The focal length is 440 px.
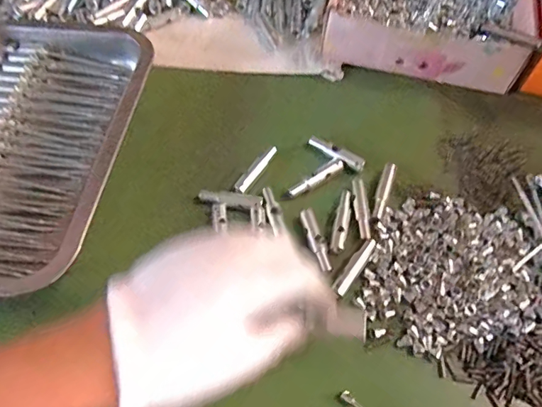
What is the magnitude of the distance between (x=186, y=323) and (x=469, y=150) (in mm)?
282

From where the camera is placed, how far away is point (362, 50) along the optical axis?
38.8 centimetres

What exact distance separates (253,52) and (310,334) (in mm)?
288

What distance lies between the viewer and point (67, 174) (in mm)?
364

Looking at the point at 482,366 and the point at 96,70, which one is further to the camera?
the point at 96,70

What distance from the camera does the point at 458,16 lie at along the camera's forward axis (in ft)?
1.39

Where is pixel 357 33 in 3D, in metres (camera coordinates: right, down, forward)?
(0.074, -0.146, 0.378)

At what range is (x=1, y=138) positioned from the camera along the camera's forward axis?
0.37 meters

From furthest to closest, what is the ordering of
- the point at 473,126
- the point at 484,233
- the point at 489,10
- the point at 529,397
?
the point at 489,10 > the point at 473,126 > the point at 484,233 > the point at 529,397

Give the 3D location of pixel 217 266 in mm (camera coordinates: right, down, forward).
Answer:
(-27, 32, 223)

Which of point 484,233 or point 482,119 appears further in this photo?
point 482,119

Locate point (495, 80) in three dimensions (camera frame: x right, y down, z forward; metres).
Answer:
(0.198, -0.108, 0.389)

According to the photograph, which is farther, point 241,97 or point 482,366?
point 241,97

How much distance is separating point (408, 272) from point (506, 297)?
0.07m

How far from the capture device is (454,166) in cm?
36.5

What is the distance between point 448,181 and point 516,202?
52 millimetres

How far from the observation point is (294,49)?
0.43 meters

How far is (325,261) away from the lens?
321mm

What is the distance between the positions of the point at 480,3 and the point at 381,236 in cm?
27.1

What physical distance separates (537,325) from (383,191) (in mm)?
138

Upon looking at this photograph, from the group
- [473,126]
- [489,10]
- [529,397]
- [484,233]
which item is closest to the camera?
[529,397]

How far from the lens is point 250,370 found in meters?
0.23

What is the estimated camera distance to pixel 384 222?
0.34m
